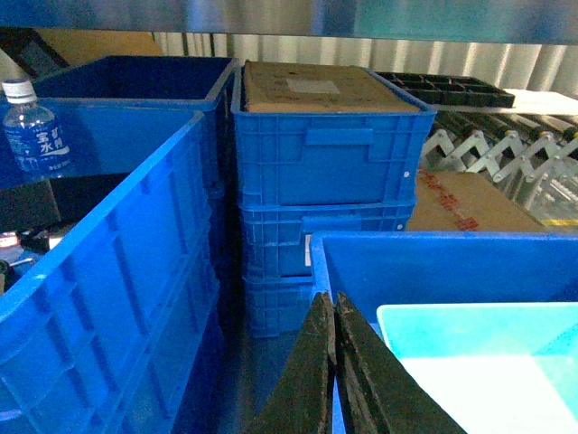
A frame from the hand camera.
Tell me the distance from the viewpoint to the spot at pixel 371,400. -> ~2.6 in
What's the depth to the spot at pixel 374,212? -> ~25.3 in
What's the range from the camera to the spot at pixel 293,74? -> ~30.7 in
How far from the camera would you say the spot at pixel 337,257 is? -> ~20.5 in
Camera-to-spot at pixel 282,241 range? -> ~25.4 in
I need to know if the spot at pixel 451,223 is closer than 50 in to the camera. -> Yes
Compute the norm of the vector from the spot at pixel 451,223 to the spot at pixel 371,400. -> ~33.2 in
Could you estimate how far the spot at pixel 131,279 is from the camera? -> ~13.0 in
